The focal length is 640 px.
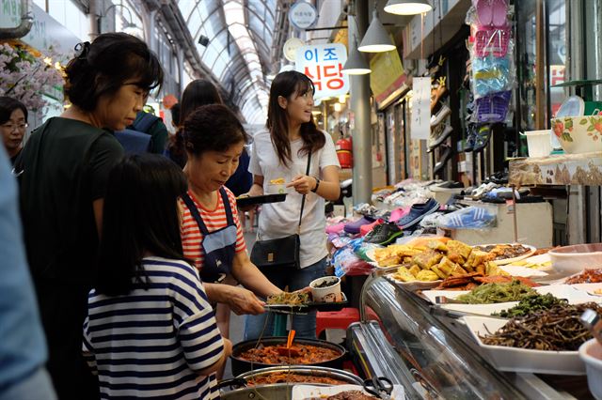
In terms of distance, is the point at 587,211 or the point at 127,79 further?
the point at 587,211

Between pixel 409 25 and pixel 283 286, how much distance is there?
6.35 meters

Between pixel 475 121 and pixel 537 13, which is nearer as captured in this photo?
pixel 537 13

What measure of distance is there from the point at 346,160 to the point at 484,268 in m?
7.61

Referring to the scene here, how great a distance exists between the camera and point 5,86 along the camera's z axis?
5969 mm

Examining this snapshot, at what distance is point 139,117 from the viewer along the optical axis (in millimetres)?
4324

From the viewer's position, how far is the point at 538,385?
150 cm

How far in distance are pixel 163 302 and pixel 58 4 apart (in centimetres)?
1246

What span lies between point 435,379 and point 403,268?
0.85 metres

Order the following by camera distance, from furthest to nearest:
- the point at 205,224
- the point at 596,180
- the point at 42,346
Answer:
the point at 205,224, the point at 596,180, the point at 42,346

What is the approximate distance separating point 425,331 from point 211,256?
1.04 metres

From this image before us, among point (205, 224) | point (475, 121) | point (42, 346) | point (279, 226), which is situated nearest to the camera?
point (42, 346)

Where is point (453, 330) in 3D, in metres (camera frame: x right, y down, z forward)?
(0.50, 0.43, 2.07)

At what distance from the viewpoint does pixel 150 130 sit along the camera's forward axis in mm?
4324

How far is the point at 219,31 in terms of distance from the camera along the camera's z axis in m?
36.0

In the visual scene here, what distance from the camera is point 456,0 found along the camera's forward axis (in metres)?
6.66

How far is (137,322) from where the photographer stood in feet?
6.87

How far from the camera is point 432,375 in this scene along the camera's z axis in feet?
7.82

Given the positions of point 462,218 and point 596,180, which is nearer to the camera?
point 596,180

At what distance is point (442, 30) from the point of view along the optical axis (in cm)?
786

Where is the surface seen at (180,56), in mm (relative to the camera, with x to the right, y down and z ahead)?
(-5256, -6238, 27688)

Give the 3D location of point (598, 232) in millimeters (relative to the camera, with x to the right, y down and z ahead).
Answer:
(1973, 215, 4219)

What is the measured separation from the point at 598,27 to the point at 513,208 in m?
1.31
